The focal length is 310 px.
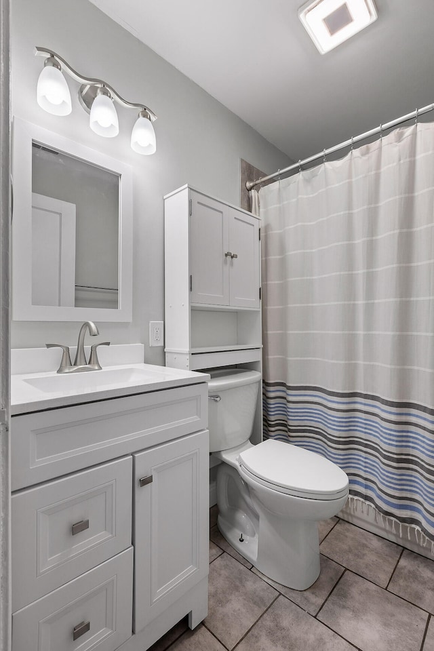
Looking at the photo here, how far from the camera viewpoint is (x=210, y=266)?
5.23ft

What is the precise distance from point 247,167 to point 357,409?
65.2 inches

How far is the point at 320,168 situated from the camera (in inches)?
69.3

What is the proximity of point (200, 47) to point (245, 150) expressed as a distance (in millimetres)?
647

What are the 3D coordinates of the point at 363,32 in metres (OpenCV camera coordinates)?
(0.68, -1.35, 1.45)

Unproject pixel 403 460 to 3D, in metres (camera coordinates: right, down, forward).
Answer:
(0.87, 0.63, 1.46)

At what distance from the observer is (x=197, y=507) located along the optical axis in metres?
1.08

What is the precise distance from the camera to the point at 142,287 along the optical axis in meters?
1.51

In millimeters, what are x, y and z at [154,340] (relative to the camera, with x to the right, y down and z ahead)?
(-305, 72, 1544)

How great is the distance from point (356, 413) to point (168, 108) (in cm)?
186

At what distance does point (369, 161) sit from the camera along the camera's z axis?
1575mm

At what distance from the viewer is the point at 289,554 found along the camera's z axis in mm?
1268

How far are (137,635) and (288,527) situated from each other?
2.09ft

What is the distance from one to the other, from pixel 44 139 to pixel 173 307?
0.83 meters

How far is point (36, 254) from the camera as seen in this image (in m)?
1.18

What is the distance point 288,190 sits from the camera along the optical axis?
6.22 feet

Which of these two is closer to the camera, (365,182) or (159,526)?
(159,526)

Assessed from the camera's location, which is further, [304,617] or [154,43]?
[154,43]

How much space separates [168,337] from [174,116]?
117 cm

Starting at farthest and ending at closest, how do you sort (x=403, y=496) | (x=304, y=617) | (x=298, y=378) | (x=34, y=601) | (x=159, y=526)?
(x=298, y=378), (x=403, y=496), (x=304, y=617), (x=159, y=526), (x=34, y=601)

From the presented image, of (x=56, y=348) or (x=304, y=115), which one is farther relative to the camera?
(x=304, y=115)

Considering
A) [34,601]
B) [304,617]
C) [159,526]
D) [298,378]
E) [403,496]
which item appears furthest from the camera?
[298,378]

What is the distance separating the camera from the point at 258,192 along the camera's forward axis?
2.11 m
